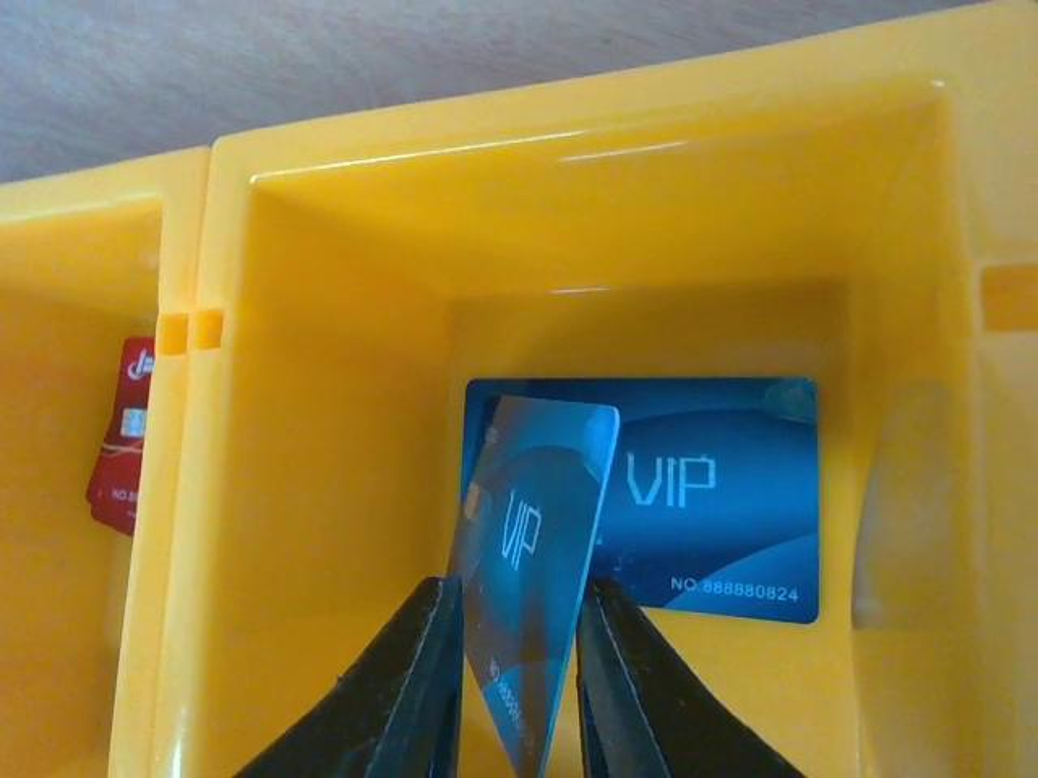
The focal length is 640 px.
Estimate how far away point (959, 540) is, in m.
0.070
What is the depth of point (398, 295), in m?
0.146
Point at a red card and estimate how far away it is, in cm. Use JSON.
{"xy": [114, 485], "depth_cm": 19.3}
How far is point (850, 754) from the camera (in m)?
0.131
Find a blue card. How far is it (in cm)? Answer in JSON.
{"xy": [527, 522], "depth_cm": 10.1}
